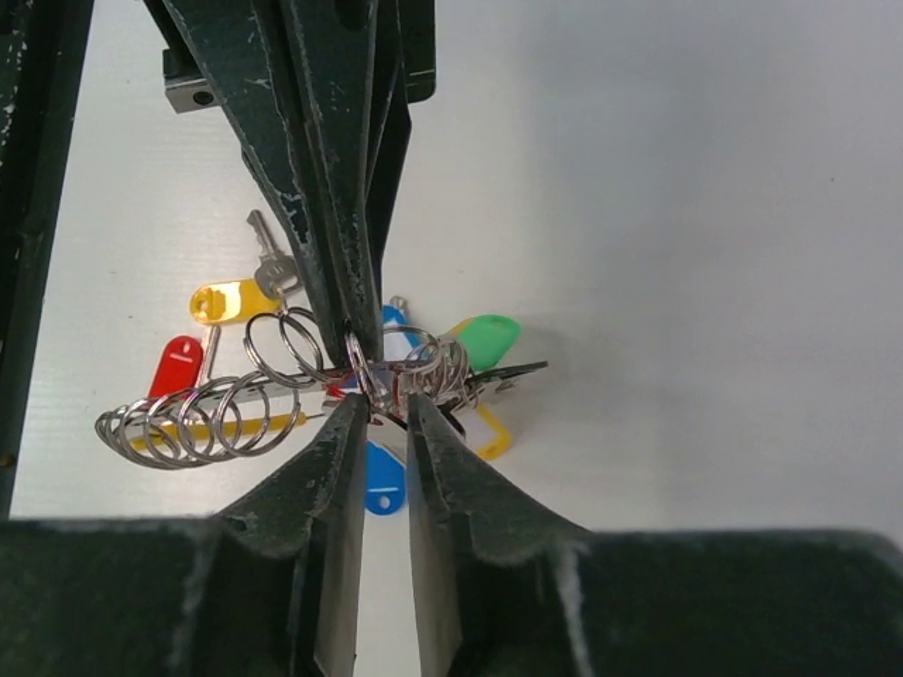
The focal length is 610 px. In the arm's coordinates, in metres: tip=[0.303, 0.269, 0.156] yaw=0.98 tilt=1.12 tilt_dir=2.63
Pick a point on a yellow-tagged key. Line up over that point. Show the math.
Yellow-tagged key: pixel (227, 302)
Spot straight below the gripper: (436, 440)
Error right in the picture: about -0.108 m
Error up in the picture: about 0.072 m
Picture right, in the arm's axes = (cos(yaw), sin(yaw)) = (cos(0.98), sin(0.98)) = (0.557, 0.830)
Picture up, in the arm's axes = (-sin(yaw), cos(yaw)) = (-0.830, 0.557)
Move = error right * picture right + error up * picture up = -0.108 * (0.557, 0.830) + 0.072 * (-0.830, 0.557) = (-0.120, -0.050) m
Goal = tip + move = (0.303, 0.269) + (-0.120, -0.050) = (0.183, 0.219) m
Distance to move = sqrt((-0.120)^2 + (-0.050)^2) = 0.130 m
Lined up before the move (within 0.02 m)? 0.130 >= 0.02, so no
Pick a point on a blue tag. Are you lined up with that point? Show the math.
Blue tag: pixel (385, 471)
Spot straight below the gripper: (436, 440)
Error right in the picture: about -0.025 m
Error up in the picture: about -0.015 m
Picture right, in the arm's axes = (cos(yaw), sin(yaw)) = (cos(0.98), sin(0.98)) = (0.557, 0.830)
Picture up, in the arm's axes = (-sin(yaw), cos(yaw)) = (-0.830, 0.557)
Move = error right * picture right + error up * picture up = -0.025 * (0.557, 0.830) + (-0.015) * (-0.830, 0.557) = (-0.001, -0.029) m
Goal = tip + move = (0.303, 0.269) + (-0.001, -0.029) = (0.302, 0.240) m
Distance to move = sqrt((-0.001)^2 + (-0.029)^2) = 0.029 m
Lined up (within 0.02 m)? 0.029 >= 0.02, so no
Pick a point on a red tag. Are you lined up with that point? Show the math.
Red tag: pixel (178, 370)
Spot straight below the gripper: (436, 440)
Error right in the picture: about -0.133 m
Error up in the picture: about 0.037 m
Picture right, in the arm's axes = (cos(yaw), sin(yaw)) = (cos(0.98), sin(0.98)) = (0.557, 0.830)
Picture up, in the arm's axes = (-sin(yaw), cos(yaw)) = (-0.830, 0.557)
Move = error right * picture right + error up * picture up = -0.133 * (0.557, 0.830) + 0.037 * (-0.830, 0.557) = (-0.105, -0.090) m
Goal = tip + move = (0.303, 0.269) + (-0.105, -0.090) = (0.198, 0.179) m
Distance to move = sqrt((-0.105)^2 + (-0.090)^2) = 0.138 m
Lined up (within 0.02 m)? 0.138 >= 0.02, so no
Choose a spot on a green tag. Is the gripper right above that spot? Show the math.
Green tag: pixel (490, 332)
Spot straight below the gripper: (436, 440)
Error right in the picture: about 0.027 m
Error up in the picture: about 0.051 m
Picture right, in the arm's axes = (cos(yaw), sin(yaw)) = (cos(0.98), sin(0.98)) = (0.557, 0.830)
Picture up, in the arm's axes = (-sin(yaw), cos(yaw)) = (-0.830, 0.557)
Move = error right * picture right + error up * picture up = 0.027 * (0.557, 0.830) + 0.051 * (-0.830, 0.557) = (-0.027, 0.051) m
Goal = tip + move = (0.303, 0.269) + (-0.027, 0.051) = (0.276, 0.320) m
Distance to move = sqrt((-0.027)^2 + 0.051^2) = 0.058 m
Lined up (within 0.02 m)? 0.058 >= 0.02, so no
